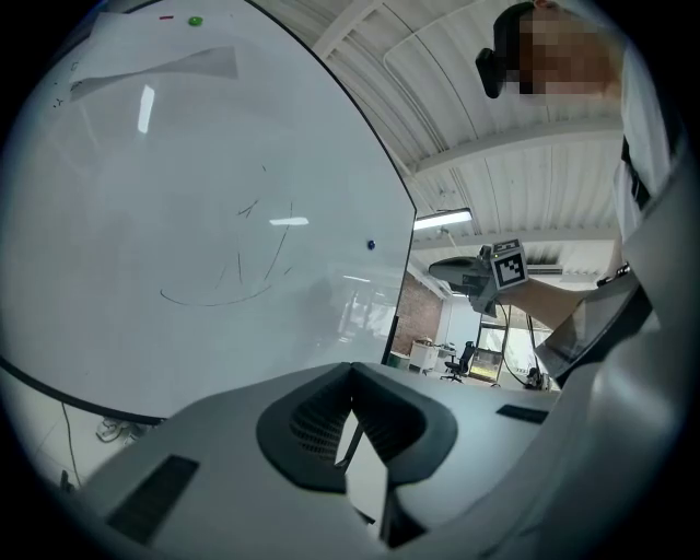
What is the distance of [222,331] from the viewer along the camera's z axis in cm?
22.0

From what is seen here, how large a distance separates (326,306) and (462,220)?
2.227 meters

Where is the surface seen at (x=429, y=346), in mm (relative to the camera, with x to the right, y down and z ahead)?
(2402, 2132, 4569)

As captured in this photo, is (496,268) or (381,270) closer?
(496,268)

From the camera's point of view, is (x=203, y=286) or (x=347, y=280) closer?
(x=203, y=286)

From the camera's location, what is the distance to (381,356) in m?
0.674

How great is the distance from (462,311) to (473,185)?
5045mm

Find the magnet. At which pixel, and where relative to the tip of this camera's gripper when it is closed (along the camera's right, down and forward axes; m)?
[370, 246], offset (0.054, -0.151, 0.416)

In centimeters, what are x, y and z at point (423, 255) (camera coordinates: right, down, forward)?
(192.2, -56.7, 412.6)

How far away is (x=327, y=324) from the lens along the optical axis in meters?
0.409

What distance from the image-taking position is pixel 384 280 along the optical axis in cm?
62.6

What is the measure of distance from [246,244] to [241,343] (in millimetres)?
171

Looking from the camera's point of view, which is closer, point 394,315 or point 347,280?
point 347,280

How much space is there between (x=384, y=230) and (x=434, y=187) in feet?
6.803

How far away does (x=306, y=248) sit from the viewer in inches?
13.42

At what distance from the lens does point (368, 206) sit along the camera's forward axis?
50.3cm

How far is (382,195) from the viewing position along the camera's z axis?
56.7 cm

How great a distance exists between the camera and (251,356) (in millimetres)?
258
